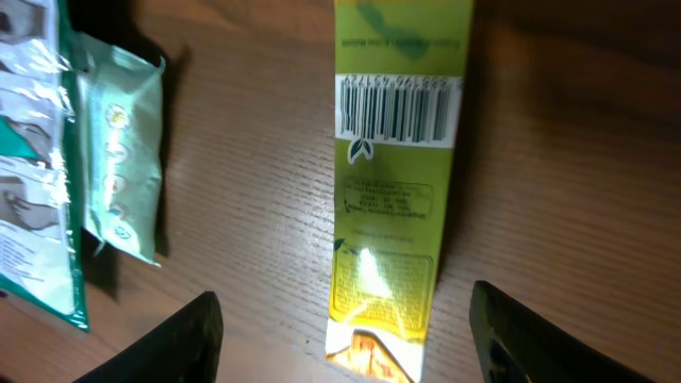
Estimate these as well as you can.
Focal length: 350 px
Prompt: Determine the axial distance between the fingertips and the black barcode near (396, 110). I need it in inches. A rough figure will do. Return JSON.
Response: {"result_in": 2}

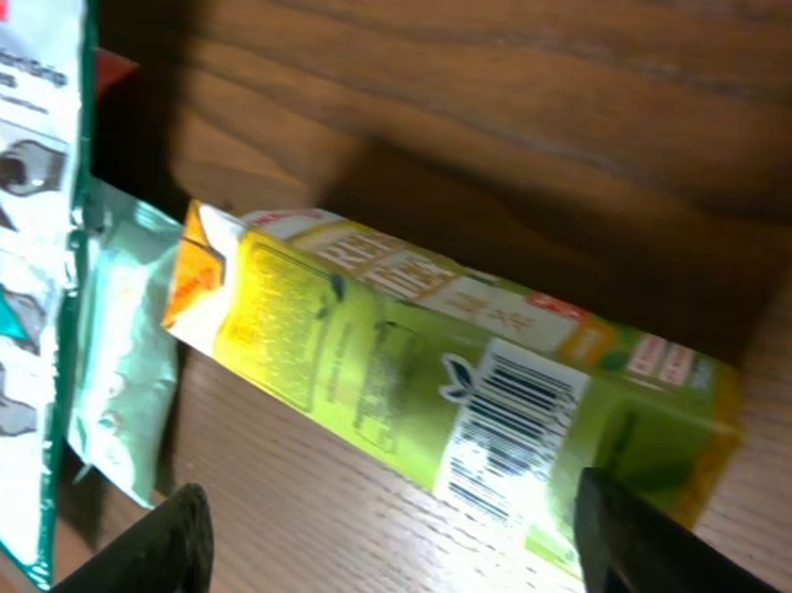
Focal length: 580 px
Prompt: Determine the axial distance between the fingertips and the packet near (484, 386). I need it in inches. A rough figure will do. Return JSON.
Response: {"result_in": 1}

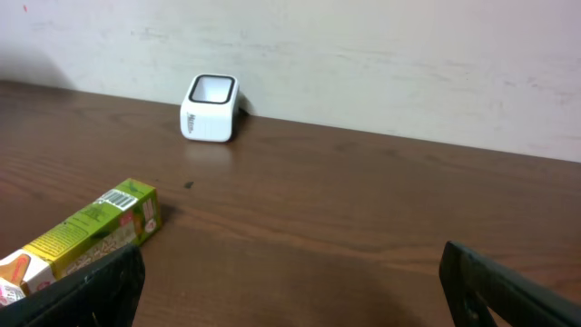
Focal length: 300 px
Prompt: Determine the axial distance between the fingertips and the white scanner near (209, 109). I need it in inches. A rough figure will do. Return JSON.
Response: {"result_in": 16}

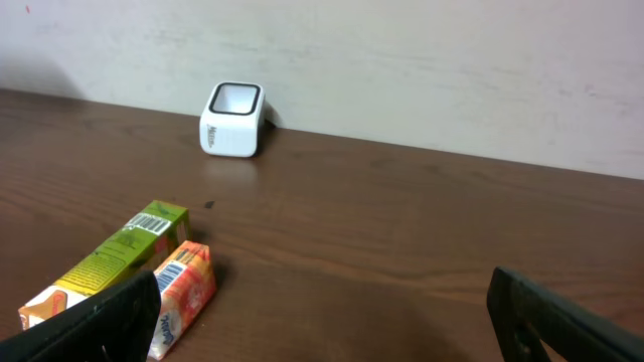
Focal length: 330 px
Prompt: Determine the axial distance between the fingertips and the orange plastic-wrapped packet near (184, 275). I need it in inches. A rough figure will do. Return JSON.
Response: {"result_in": 5}

